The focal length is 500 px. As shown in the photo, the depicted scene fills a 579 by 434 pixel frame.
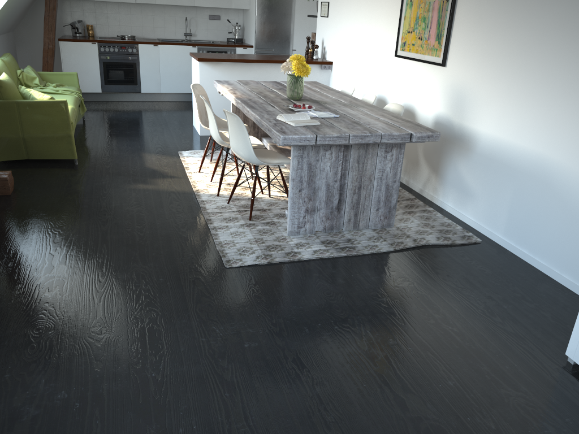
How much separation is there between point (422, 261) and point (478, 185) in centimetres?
93

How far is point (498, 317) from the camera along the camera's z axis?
273 centimetres

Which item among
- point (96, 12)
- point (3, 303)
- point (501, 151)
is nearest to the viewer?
point (3, 303)

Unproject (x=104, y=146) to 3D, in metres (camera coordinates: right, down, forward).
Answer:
(-2.02, -0.77, 5.46)

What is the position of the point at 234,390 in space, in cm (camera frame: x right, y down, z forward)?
(-23, 73, 210)

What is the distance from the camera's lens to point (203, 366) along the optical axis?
2231 millimetres

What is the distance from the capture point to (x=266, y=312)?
104 inches

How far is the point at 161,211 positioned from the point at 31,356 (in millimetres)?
1762

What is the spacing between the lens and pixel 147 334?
2425mm

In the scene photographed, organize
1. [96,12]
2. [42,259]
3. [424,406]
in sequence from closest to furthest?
[424,406]
[42,259]
[96,12]

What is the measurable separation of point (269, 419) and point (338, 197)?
1888 millimetres

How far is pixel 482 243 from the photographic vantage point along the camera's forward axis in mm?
3627

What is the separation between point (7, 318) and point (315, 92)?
3.20m

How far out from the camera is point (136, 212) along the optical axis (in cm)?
382

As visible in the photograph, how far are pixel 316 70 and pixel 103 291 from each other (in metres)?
4.41

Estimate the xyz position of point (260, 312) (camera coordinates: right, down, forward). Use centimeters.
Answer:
(-15, 50, 266)

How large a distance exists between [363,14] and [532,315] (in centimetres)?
383

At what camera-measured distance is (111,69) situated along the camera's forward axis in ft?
25.1

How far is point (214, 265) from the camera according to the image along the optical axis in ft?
10.2

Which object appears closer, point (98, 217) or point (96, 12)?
point (98, 217)

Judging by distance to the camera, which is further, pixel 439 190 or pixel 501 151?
pixel 439 190

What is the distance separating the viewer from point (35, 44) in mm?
7876

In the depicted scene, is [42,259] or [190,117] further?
[190,117]
